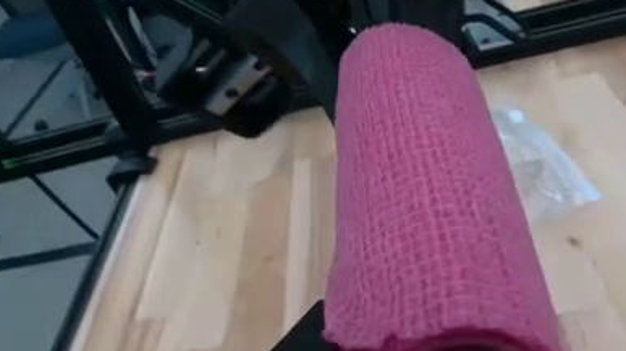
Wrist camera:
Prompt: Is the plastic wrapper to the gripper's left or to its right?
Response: Right.

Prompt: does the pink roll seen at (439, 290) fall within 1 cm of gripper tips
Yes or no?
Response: No.

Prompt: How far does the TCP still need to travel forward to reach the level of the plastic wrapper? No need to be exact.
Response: 30 cm.

